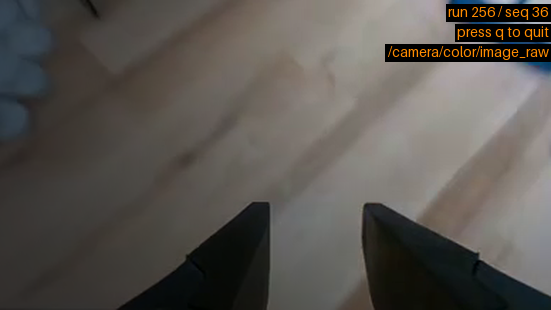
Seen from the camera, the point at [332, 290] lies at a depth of 34.2 centimeters.
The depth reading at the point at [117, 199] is 35.0 centimeters.
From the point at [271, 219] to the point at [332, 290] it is 6.9 centimeters.
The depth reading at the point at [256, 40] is 37.5 centimeters.
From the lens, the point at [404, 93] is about 39.2 centimeters away.
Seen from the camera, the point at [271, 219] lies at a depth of 35.5 centimeters.
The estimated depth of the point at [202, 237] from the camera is 34.8 centimeters.
